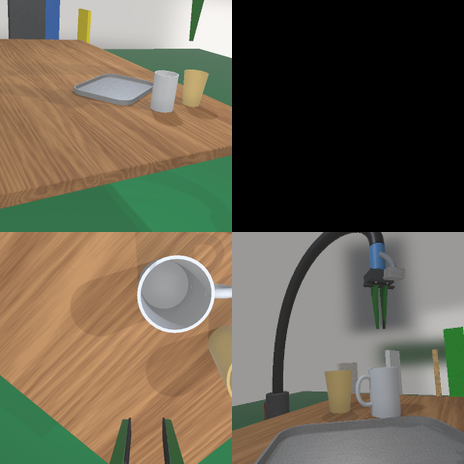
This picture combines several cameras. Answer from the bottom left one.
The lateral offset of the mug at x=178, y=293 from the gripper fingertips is 4 centimeters right.
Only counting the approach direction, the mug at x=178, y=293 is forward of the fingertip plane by 21 centimeters.
